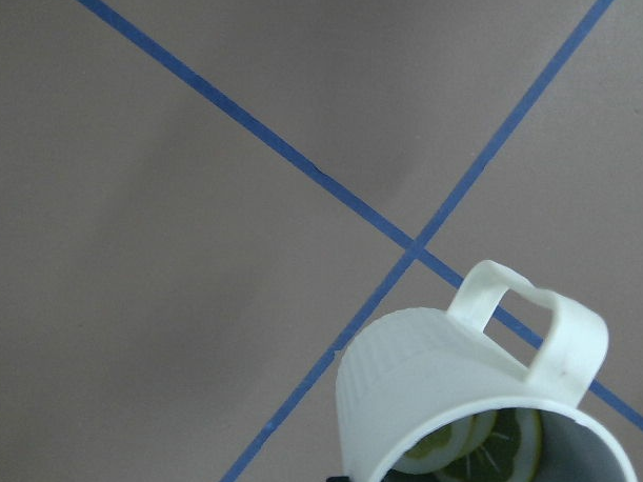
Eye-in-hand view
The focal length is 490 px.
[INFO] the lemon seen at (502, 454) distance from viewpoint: 19.3cm
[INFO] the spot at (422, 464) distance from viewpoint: 19.7cm
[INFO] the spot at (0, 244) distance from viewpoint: 35.9cm
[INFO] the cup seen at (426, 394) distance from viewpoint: 15.0cm
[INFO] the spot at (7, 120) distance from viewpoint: 34.6cm
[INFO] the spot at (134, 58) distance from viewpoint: 34.6cm
